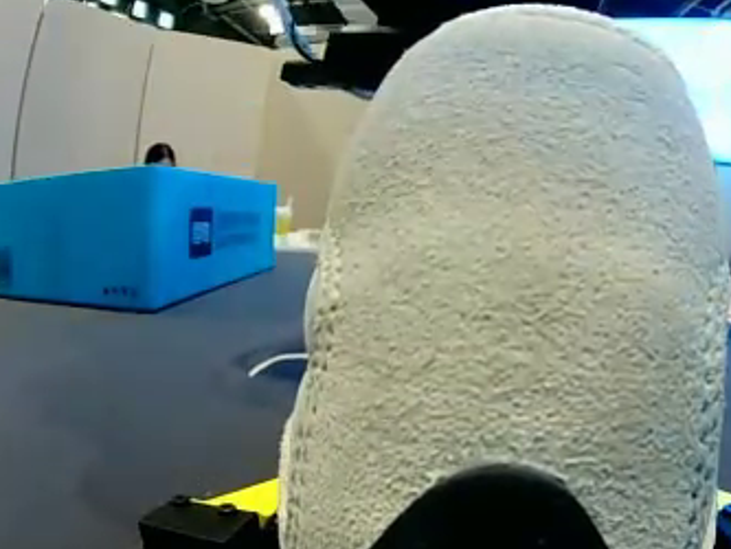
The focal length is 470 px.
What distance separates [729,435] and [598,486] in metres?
0.21

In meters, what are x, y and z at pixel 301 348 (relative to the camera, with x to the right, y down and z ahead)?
(-0.048, 0.053, 0.341)

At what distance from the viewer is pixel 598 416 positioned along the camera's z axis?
0.157 feet

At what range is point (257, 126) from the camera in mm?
2674

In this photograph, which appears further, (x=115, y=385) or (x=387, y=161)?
(x=115, y=385)

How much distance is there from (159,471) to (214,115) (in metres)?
2.67

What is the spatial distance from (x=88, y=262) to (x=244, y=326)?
20.9cm

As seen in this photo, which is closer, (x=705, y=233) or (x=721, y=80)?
(x=705, y=233)

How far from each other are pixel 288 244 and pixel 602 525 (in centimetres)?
193.5

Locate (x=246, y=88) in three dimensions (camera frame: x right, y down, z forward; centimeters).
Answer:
(-75.9, -109.5, 258.8)

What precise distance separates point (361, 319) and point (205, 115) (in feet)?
9.05

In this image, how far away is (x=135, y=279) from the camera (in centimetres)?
42.9

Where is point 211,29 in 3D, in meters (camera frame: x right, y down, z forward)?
(-1.995, -2.861, 4.809)

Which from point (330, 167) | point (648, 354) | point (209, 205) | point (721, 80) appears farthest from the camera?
point (330, 167)

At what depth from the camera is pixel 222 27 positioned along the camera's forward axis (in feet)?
16.06

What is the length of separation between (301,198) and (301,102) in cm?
57.2

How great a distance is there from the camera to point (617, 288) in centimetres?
5.1

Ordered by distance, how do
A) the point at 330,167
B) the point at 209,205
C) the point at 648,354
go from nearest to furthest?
the point at 648,354, the point at 209,205, the point at 330,167

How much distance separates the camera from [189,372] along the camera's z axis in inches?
10.98

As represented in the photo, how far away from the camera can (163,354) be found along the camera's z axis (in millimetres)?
308

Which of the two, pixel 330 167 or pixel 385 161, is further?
pixel 330 167

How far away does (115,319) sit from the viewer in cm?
39.8

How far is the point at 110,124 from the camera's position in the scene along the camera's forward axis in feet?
6.85
